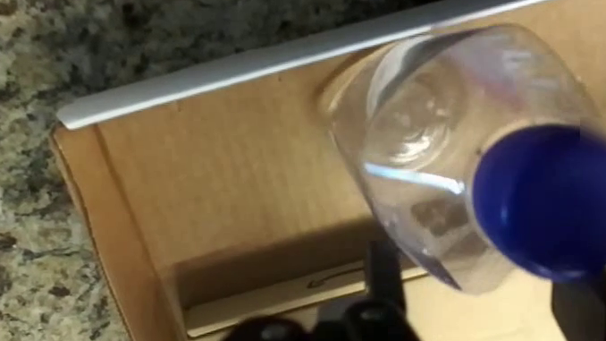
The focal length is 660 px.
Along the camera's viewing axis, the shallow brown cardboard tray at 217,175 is 30.2 centimetres out.
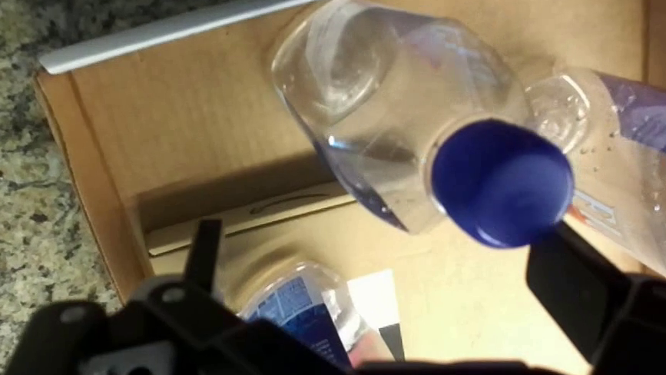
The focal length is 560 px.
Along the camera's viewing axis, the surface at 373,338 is 31.1 centimetres out.
